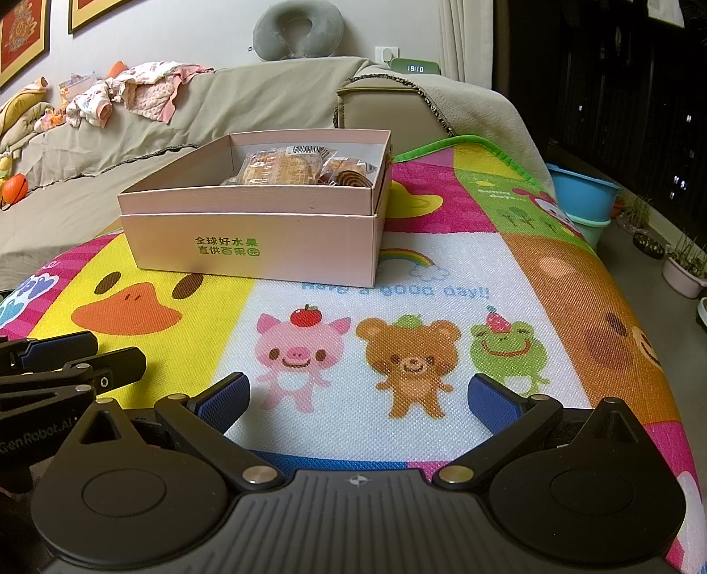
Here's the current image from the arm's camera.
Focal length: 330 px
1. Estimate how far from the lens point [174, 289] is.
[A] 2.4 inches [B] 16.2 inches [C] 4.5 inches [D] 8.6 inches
D
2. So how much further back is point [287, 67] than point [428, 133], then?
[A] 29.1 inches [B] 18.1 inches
B
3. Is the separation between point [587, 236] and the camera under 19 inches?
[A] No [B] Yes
A
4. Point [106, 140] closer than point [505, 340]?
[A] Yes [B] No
B
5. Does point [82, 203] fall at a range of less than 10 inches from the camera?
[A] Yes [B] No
B
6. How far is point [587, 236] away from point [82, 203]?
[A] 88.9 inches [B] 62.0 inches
B
